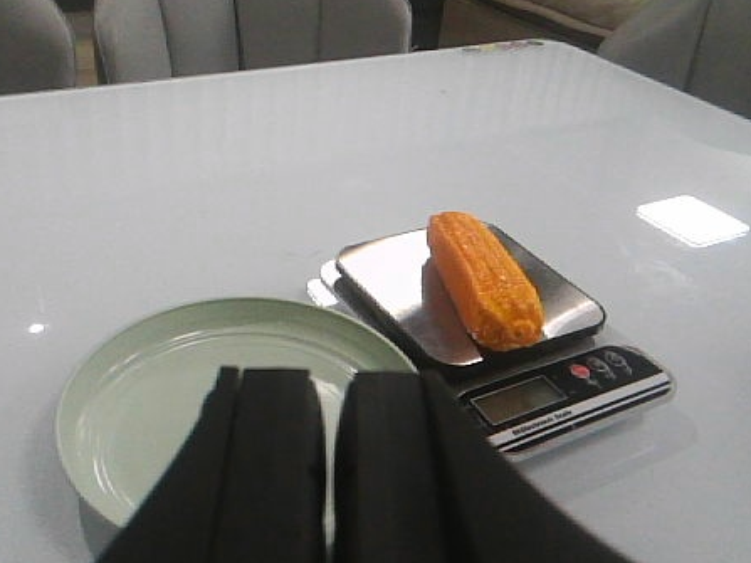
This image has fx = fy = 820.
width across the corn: 44 mm.
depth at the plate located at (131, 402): 461 mm.
